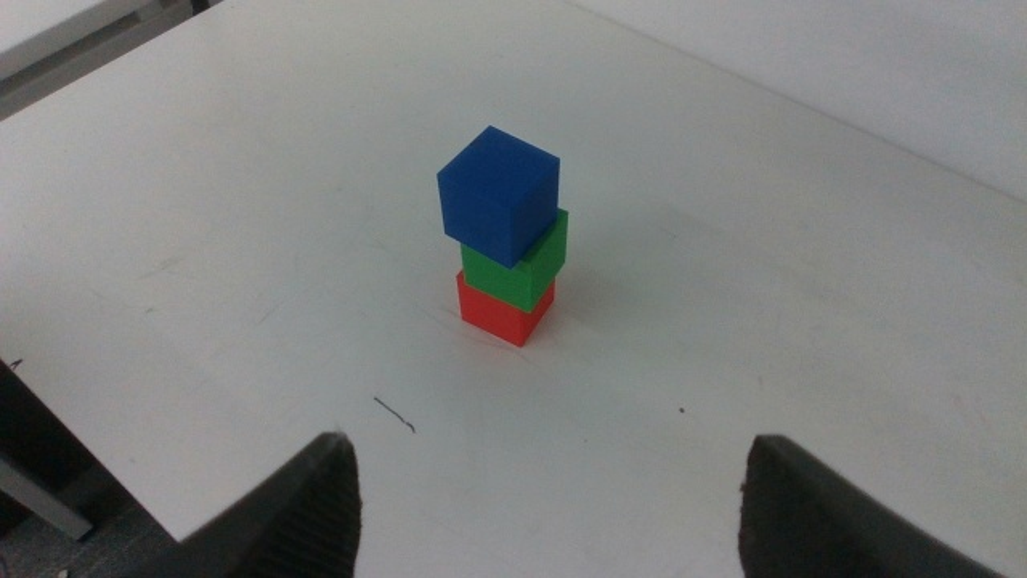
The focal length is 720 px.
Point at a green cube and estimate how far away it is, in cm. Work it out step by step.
Location: (519, 283)
Edges: (472, 286), (566, 252)
Apparent span = sqrt((566 - 472)^2 + (286 - 252)^2) = 100 px
Actual span ≈ 6.5 cm
Distance = focal length * actual span / apparent span = 720 * 6.5 / 100 = 46.8 cm
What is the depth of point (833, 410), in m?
0.477
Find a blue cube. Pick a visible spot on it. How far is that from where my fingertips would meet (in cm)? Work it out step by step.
Where the fingertips would meet: pixel (547, 488), depth ≈ 11.9 cm
Blue cube: pixel (501, 177), depth ≈ 40.3 cm
Ahead = object depth - fingertip depth = 40.3 - 11.9 = 28.4 cm
Right of the fingertips ≈ -0.8 cm
Down from the fingertips ≈ -9.6 cm
Distance = sqrt(ahead^2 + right^2 + down^2) = sqrt(28.4^2 + (-0.8)^2 + (-9.6)^2) = 30.0 cm
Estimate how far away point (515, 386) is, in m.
0.490
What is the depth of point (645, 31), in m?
0.727
